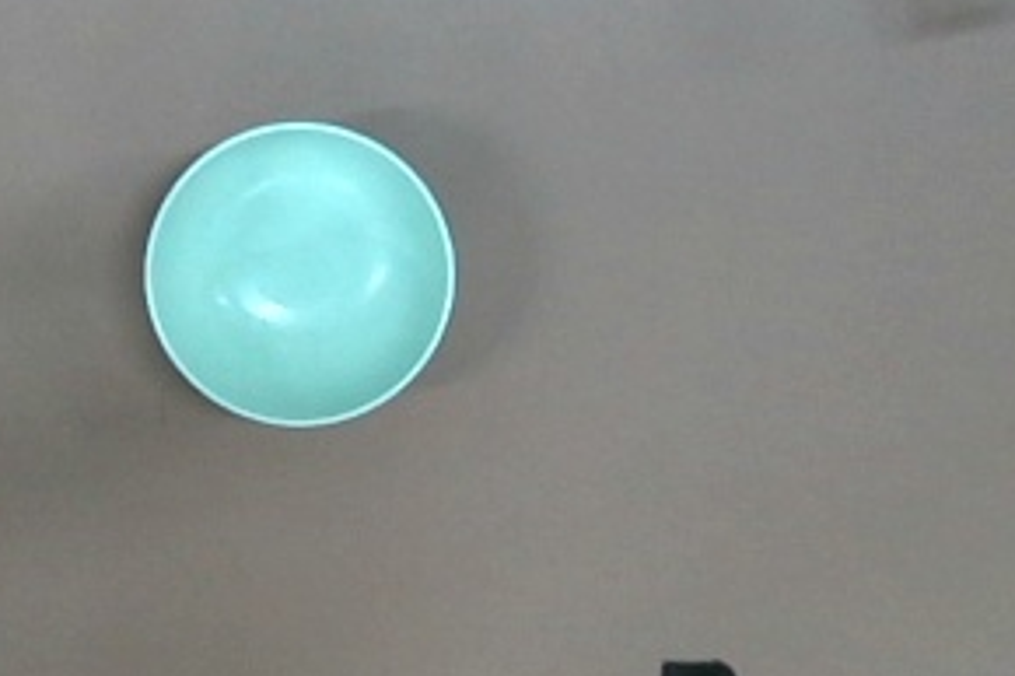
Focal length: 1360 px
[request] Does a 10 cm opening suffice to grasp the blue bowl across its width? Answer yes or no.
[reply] no
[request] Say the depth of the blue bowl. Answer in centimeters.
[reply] It's 62.4 cm away.
